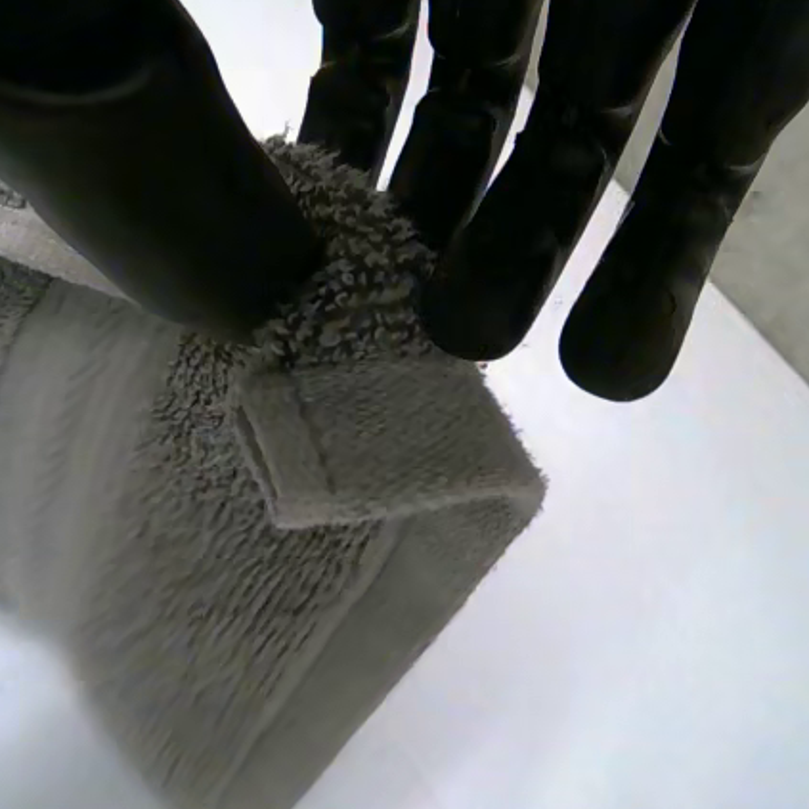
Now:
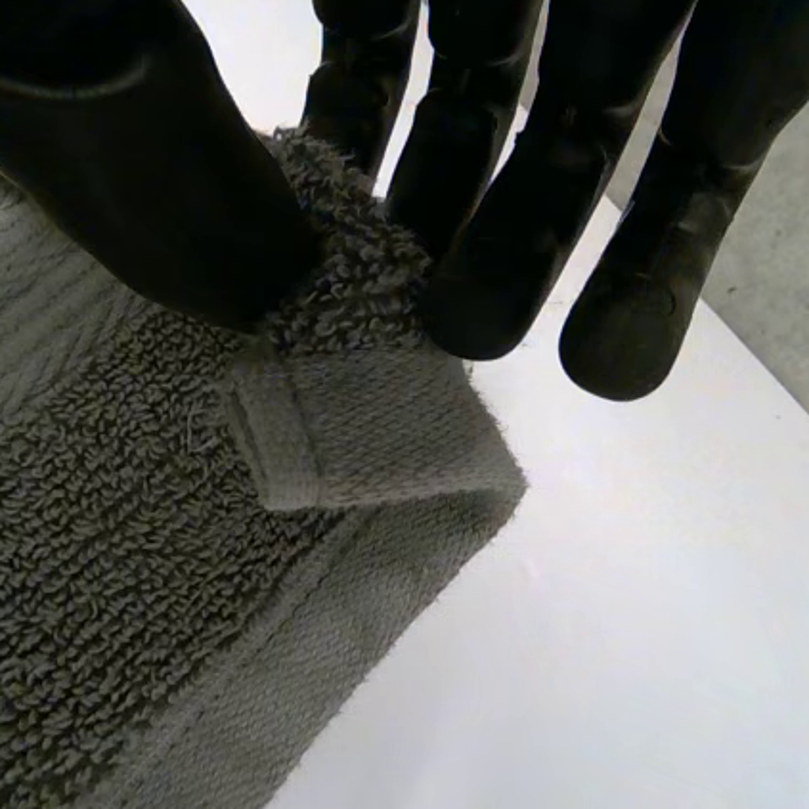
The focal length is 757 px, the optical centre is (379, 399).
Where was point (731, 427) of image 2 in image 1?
out of view
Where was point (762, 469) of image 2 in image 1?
out of view
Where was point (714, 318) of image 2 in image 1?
out of view
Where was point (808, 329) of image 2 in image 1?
out of view
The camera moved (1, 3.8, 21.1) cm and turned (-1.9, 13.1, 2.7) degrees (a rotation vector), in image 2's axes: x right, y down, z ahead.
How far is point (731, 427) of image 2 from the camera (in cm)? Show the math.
In image 1: out of view, so can't triangulate
Estimated depth: about 40.3 cm
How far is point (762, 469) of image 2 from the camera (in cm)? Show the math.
In image 1: out of view, so can't triangulate
Estimated depth: about 39.2 cm
